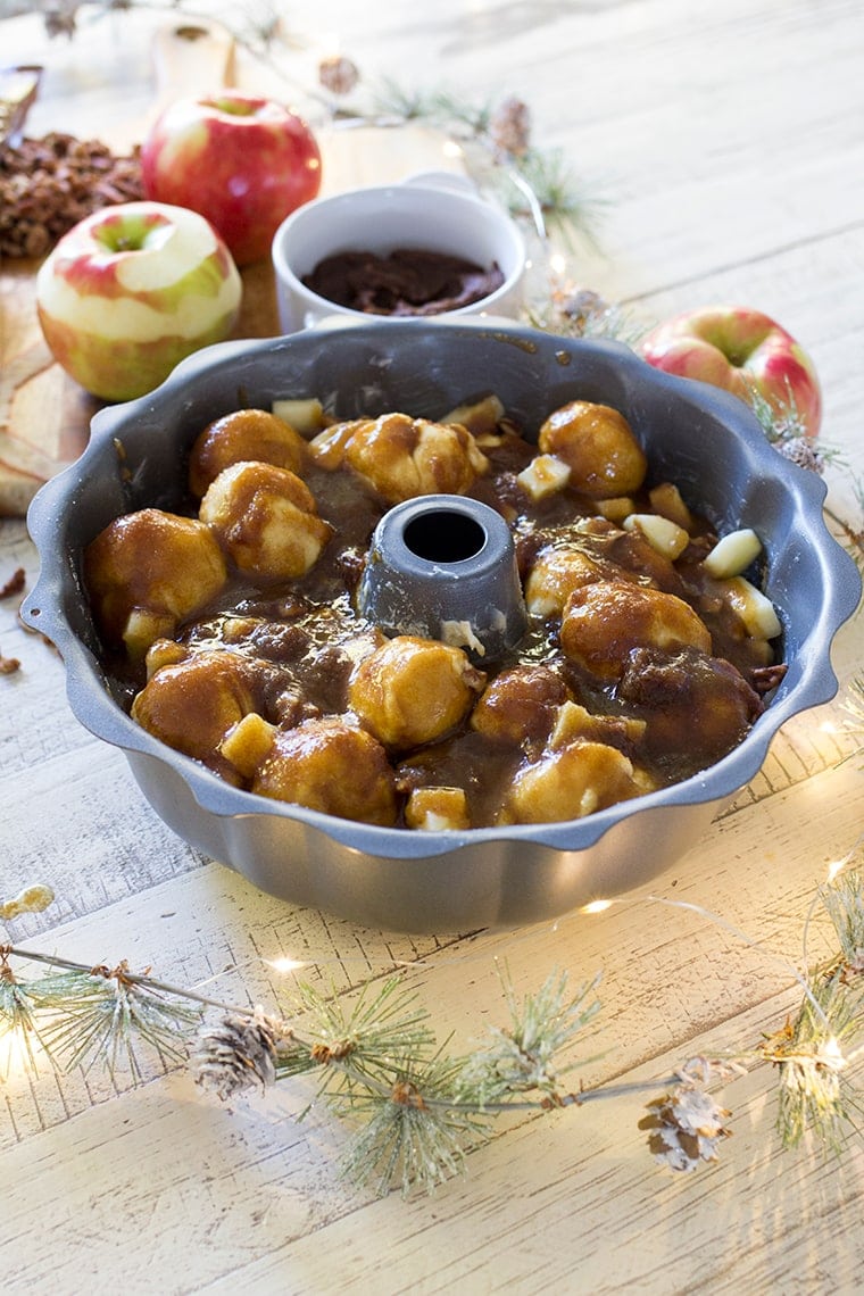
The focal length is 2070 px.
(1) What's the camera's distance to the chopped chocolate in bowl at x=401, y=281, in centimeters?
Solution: Its depth is about 83.1 cm.
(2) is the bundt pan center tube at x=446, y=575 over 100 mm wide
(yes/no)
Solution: no
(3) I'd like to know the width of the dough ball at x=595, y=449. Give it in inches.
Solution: Approximately 1.5 in.
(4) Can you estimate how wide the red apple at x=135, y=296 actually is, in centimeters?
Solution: I'd say 7.9 cm.
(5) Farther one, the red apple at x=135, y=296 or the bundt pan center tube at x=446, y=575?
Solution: The red apple, I'd say.
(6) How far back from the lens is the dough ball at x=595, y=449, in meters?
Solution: Its depth is about 0.708 m.
